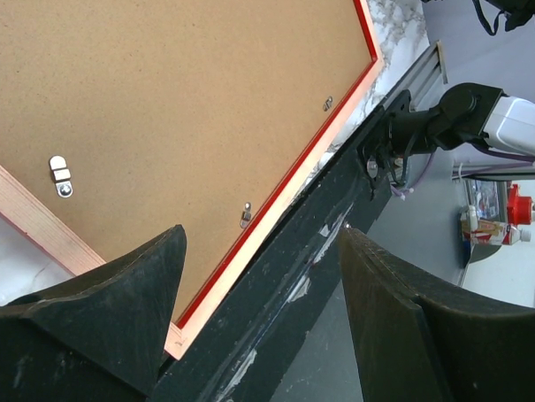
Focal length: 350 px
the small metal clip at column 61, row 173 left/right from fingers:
left by 11cm
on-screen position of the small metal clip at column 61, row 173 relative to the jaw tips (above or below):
above
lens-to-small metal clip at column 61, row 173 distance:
19cm
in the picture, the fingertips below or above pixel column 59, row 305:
above
